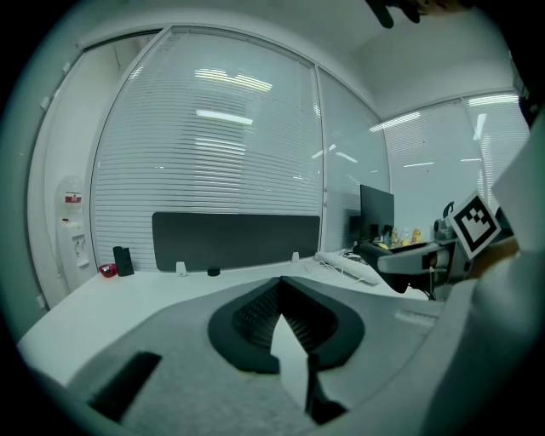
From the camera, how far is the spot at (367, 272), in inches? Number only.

16.8

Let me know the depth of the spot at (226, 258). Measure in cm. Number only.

50.8

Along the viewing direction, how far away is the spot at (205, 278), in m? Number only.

0.435

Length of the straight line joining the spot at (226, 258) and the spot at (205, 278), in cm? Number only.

11.7

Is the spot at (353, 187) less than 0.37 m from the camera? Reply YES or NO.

NO

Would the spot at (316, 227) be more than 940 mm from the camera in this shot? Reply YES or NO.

NO

